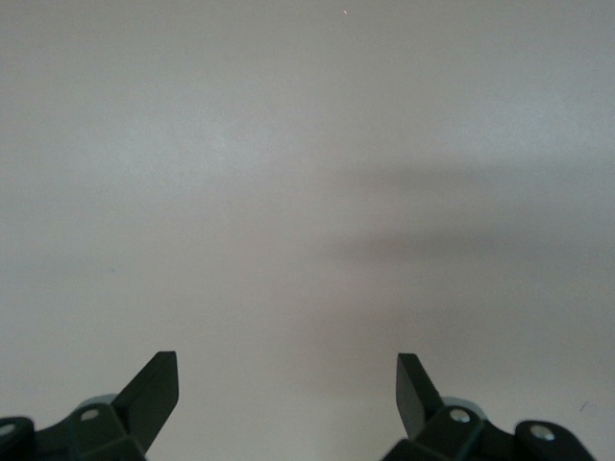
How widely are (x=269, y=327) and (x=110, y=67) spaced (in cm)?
42.6

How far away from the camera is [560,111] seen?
1.586ft

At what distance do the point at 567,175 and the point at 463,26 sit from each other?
0.241 m

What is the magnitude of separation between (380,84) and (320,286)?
292 millimetres

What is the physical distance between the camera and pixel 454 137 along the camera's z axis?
49.6 centimetres

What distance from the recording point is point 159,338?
0.593 m

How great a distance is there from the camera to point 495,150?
1.628 ft

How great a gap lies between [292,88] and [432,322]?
1.273 feet

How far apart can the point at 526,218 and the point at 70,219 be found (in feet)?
2.140

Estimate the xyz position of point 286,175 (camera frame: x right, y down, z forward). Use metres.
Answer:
(-0.032, -0.084, 0.518)

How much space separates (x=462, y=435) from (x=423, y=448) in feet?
0.040

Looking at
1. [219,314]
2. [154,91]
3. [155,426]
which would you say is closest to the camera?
[155,426]

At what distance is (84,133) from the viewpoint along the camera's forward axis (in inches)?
20.49

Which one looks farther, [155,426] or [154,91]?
[154,91]

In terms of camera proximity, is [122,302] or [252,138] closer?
[252,138]

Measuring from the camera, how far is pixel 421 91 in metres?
0.489

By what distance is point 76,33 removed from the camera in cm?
49.7

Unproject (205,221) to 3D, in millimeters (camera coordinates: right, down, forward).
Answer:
(-151, -20, 537)

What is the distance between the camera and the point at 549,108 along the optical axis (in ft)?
1.585

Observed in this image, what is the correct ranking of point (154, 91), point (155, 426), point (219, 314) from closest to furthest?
point (155, 426) → point (154, 91) → point (219, 314)

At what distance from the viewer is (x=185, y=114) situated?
0.509 m

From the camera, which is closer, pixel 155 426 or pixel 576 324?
pixel 155 426

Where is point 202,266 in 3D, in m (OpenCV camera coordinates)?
(-0.160, 0.046, 0.551)
